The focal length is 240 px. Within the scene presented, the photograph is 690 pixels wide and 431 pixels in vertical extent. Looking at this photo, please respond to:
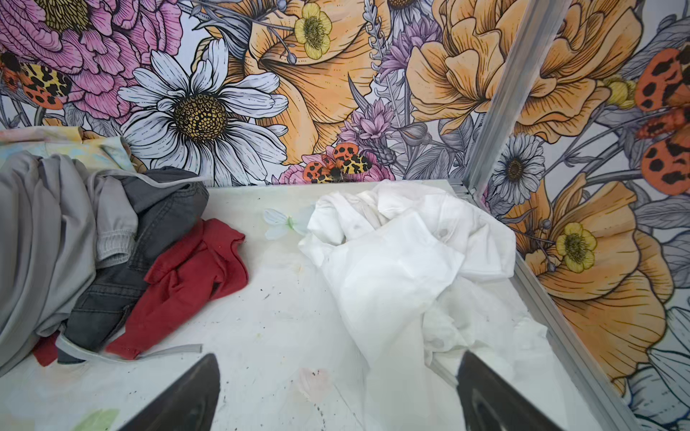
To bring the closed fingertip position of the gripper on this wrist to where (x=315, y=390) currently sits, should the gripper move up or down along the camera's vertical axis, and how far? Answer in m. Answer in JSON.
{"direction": "down", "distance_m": 0.114}

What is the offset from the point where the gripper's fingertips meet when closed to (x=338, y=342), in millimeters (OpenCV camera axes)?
(1, 80, 200)

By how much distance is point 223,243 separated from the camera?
35.0cm

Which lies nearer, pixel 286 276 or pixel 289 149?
pixel 286 276

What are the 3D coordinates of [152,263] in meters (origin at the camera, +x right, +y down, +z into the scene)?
(-0.250, 0.044, 0.324)

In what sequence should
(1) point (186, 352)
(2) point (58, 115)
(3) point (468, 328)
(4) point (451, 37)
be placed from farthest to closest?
(2) point (58, 115) → (4) point (451, 37) → (1) point (186, 352) → (3) point (468, 328)

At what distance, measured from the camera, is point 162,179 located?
36.6cm

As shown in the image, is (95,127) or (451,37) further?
(95,127)

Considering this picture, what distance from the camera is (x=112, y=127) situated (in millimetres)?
464

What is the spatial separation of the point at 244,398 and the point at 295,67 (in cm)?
45.4

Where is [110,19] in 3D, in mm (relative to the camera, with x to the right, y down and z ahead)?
(-344, -296, 366)

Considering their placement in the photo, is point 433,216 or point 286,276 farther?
point 286,276

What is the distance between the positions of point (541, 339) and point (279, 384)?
0.987ft

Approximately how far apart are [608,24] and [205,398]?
517 mm

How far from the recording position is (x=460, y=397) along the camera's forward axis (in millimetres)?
89

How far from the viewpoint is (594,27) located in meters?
0.311

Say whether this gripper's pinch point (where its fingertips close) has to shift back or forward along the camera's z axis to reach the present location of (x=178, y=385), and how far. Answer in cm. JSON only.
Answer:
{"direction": "back", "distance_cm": 2.0}

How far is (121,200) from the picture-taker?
32.9cm

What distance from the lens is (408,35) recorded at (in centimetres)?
38.9

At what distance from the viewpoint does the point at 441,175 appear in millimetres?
564

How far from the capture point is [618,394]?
294 millimetres

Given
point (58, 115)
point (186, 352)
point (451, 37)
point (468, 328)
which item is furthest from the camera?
point (58, 115)

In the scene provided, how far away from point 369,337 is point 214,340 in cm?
19.6

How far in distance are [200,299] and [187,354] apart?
60mm

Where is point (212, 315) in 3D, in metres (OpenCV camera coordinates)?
(-0.166, 0.109, 0.319)

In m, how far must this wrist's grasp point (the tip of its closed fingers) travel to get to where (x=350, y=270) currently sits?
0.176

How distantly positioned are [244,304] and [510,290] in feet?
1.221
